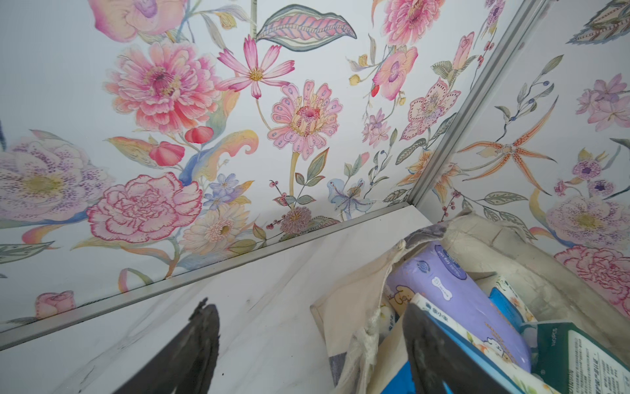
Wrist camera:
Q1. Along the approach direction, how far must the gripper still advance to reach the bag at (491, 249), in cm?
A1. 16.8

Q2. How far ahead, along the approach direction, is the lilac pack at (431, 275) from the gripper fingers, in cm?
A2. 10.3

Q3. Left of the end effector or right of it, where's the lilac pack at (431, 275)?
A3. right

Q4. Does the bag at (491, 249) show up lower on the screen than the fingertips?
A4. Nope

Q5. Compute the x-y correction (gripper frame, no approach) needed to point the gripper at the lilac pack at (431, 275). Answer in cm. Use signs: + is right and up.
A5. [12.3, -8.5]

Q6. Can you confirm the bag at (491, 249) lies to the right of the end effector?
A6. Yep

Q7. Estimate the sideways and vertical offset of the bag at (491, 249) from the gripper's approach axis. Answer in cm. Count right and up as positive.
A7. [23.9, -11.0]

